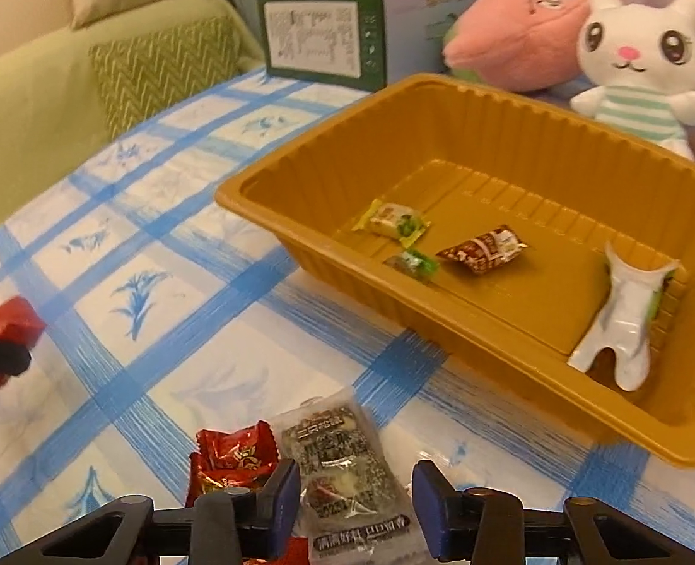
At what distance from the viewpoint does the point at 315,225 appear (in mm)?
307

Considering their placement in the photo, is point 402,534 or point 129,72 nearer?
point 402,534

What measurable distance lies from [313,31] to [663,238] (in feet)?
1.457

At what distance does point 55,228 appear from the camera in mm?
397

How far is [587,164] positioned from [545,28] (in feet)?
0.758

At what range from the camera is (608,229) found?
29.4 centimetres

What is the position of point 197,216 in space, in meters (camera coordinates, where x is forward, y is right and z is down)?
(0.366, -0.120, -0.056)

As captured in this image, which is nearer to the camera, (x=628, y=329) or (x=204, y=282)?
(x=628, y=329)

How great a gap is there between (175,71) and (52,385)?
1.107m

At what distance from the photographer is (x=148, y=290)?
307mm

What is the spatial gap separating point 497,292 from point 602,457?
0.370 ft

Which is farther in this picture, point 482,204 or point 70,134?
point 70,134

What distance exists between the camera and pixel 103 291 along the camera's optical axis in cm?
31.4

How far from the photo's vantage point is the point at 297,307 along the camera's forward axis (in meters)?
0.278

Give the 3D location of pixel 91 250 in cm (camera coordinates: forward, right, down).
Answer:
(35.6, -21.3, -3.4)

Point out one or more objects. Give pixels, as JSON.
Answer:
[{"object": "grey clear-wrapped packet", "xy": [350, 490]}]

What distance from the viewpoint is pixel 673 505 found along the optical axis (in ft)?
0.527

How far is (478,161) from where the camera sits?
1.152ft
